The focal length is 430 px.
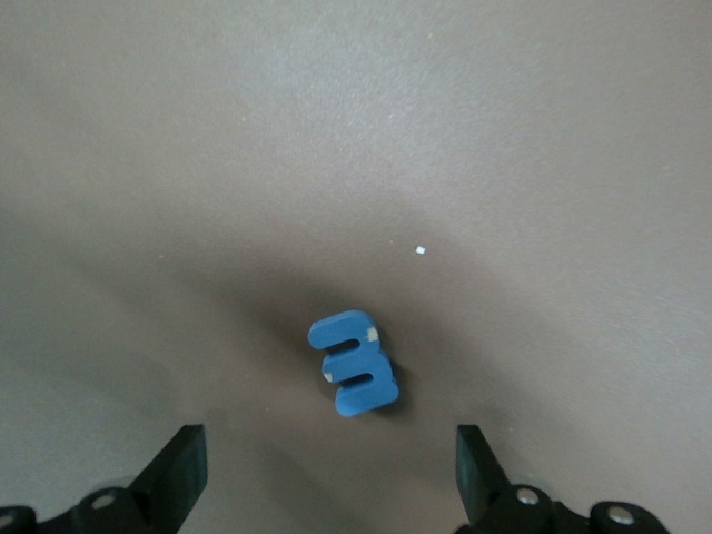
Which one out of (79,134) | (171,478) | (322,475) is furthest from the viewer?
(322,475)

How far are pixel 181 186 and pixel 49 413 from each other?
0.106 meters

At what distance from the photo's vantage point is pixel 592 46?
5.70 inches

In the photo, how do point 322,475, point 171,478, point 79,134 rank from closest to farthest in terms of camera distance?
point 171,478 < point 79,134 < point 322,475

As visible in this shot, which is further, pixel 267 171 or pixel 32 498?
pixel 32 498

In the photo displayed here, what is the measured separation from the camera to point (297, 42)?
0.145m

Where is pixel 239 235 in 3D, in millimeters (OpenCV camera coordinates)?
(-44, -13, 157)

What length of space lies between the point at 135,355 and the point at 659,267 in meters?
0.200

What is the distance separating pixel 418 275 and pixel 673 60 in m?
0.113

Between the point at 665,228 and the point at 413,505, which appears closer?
the point at 665,228

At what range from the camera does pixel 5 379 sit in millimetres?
167

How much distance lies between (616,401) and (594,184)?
0.085 meters

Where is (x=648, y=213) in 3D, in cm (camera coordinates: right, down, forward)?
(10.4, -2.1, 15.5)

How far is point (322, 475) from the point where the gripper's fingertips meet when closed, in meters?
0.023

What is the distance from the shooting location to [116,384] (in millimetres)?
167

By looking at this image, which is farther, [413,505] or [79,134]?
[413,505]

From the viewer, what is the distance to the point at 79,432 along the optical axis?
0.560 ft

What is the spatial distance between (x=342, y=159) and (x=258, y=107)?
0.111 ft

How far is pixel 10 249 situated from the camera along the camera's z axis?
0.158 meters

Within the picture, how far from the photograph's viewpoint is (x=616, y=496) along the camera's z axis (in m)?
0.174

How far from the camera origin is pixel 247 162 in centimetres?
15.2

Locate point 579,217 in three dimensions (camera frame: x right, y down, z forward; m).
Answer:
(0.079, -0.020, 0.155)

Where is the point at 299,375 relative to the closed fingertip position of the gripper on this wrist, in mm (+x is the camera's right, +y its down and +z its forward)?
(-13, -22, 2)

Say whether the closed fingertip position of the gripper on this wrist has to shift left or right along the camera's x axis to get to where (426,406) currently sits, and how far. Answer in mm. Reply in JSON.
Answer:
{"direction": "right", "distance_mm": 37}

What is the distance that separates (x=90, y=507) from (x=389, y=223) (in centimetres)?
11.8

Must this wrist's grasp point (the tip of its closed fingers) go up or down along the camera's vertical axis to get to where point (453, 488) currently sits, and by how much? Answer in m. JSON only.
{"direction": "down", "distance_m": 0.026}

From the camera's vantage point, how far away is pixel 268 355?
0.541 feet
